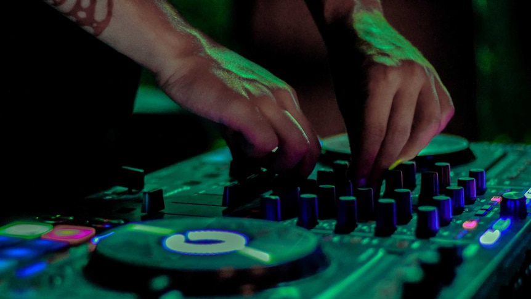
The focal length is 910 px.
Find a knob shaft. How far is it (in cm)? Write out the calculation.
Location: (346, 214)
Edges: (344, 233), (348, 196)
Size in pixels = sqrt((348 - 344)^2 + (233 - 196)^2) = 37 px
True size ≈ 2.5 cm
Distance from the camera = focal length * true size / size in pixels = 910 * 2.5 / 37 = 61.5 cm
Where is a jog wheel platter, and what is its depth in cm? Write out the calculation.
Location: (206, 254)
Edges: (91, 258), (322, 253)
Size in pixels = sqrt((322 - 91)^2 + (258 - 253)^2) = 231 px
True size ≈ 13.4 cm
Distance from the camera = focal length * true size / size in pixels = 910 * 13.4 / 231 = 52.8 cm
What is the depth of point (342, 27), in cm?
89.3
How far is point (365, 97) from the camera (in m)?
0.773
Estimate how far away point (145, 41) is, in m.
0.700
